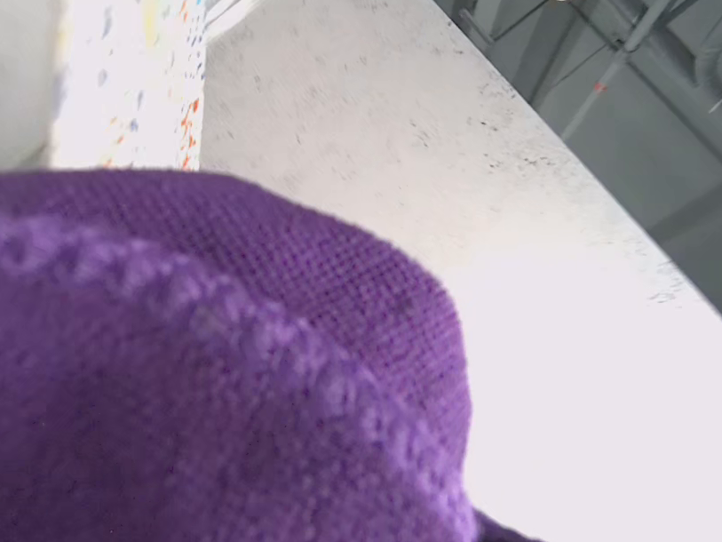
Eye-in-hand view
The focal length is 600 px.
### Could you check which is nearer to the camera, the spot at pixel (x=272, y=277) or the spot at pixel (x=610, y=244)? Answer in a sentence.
Comparing the spot at pixel (x=272, y=277) with the spot at pixel (x=610, y=244), the nearer to the camera is the spot at pixel (x=272, y=277).

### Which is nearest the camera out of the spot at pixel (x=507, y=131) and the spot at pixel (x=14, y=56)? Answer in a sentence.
Weighing the spot at pixel (x=507, y=131) against the spot at pixel (x=14, y=56) for camera distance, the nearer is the spot at pixel (x=14, y=56).

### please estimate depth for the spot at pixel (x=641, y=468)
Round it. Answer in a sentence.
The spot at pixel (x=641, y=468) lies at roughly 75 centimeters from the camera.

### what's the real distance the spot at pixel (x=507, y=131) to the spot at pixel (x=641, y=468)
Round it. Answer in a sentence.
distance from the spot at pixel (x=507, y=131) to the spot at pixel (x=641, y=468) is roughly 41 centimeters

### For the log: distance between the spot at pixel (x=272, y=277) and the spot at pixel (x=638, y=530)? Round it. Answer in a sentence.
The segment joining the spot at pixel (x=272, y=277) and the spot at pixel (x=638, y=530) has a length of 80 centimeters.

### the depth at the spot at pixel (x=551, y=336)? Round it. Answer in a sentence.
The camera's distance to the spot at pixel (x=551, y=336) comes out to 77 centimeters.

